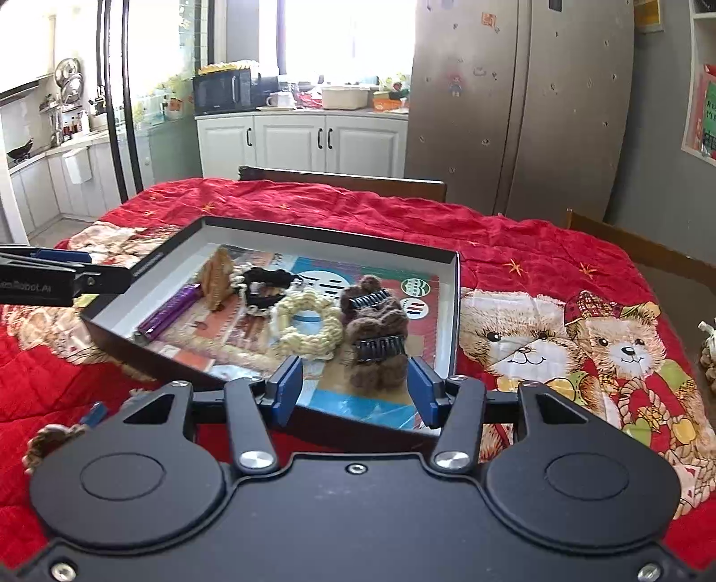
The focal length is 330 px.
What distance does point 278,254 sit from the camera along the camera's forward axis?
1.231ft

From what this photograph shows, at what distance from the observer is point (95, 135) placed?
76.65 inches

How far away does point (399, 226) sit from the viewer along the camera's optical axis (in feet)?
1.520

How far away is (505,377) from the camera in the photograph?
0.800 feet

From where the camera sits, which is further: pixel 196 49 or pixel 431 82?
pixel 196 49

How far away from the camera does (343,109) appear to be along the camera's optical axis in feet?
5.399

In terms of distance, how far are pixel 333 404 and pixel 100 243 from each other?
46.7 cm

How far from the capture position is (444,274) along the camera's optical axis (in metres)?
0.340

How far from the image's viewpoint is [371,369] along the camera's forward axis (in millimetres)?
217

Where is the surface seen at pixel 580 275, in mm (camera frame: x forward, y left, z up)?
(363, -292, 8)

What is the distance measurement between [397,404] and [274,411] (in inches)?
5.92

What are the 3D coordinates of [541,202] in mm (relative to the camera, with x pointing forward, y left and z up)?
(1180, -754, 323)

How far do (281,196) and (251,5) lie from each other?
210.4 centimetres

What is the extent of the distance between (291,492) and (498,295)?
13.01 inches

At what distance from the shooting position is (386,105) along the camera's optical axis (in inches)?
63.59

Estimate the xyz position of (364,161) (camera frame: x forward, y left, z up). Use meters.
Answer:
(1.675, -0.048, 0.631)

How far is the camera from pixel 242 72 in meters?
1.551

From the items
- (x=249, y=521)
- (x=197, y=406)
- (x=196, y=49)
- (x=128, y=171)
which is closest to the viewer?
(x=249, y=521)

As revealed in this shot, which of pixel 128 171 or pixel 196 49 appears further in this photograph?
pixel 196 49

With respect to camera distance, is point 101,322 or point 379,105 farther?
point 379,105

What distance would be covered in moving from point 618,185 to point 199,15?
103.71 inches

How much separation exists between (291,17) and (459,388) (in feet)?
8.052

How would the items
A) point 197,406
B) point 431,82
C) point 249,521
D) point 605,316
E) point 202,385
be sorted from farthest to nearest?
point 431,82
point 605,316
point 202,385
point 197,406
point 249,521
